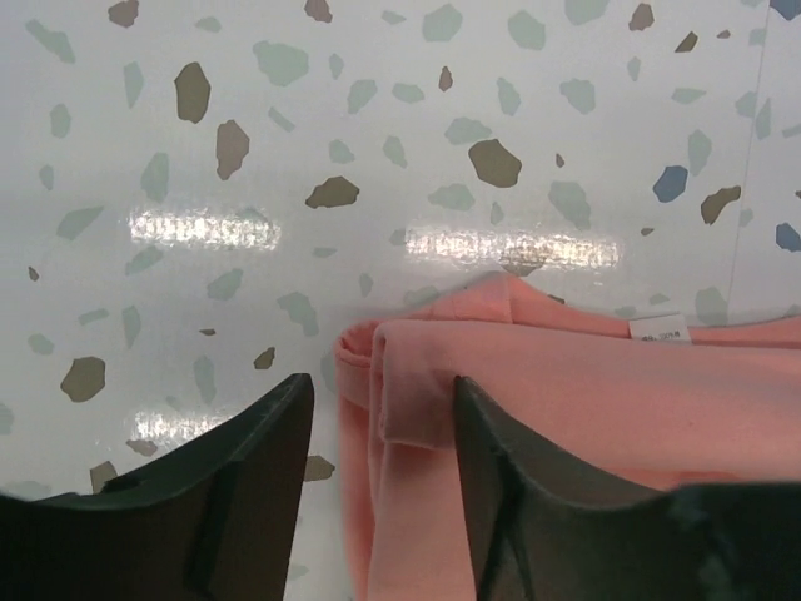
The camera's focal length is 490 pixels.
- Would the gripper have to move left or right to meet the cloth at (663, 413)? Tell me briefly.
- Right for the cloth.
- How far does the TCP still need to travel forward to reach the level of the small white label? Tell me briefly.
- About 43 millimeters along the axis.
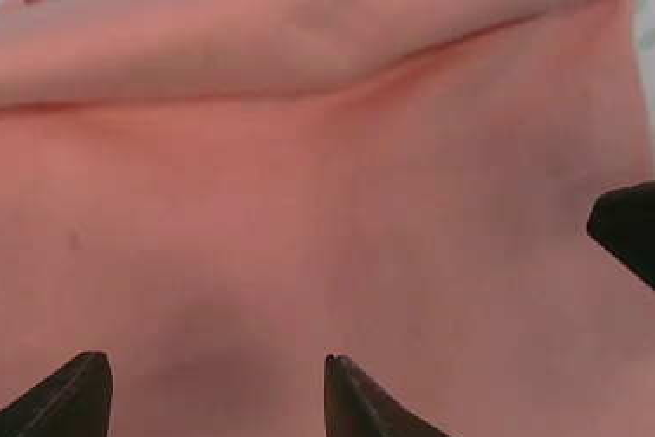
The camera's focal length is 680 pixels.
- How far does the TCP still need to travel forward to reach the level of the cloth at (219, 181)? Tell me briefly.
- About 68 millimeters along the axis.
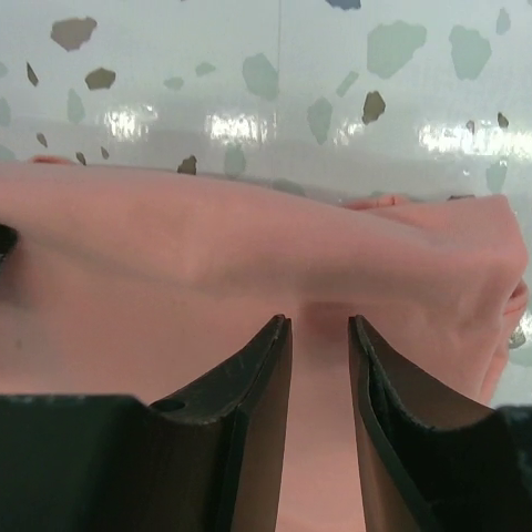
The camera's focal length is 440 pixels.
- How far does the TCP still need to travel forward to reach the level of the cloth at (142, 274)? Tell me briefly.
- About 23 millimeters along the axis.
